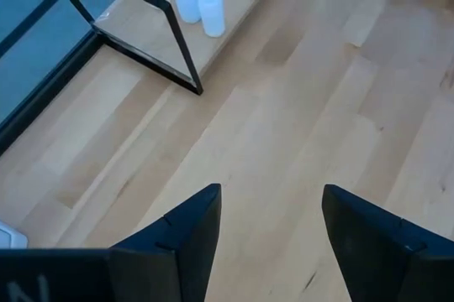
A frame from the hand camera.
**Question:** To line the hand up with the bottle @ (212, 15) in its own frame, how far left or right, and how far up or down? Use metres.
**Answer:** left: 0.060, then up: 0.108

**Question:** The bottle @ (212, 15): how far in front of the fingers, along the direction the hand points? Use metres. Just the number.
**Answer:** 0.325

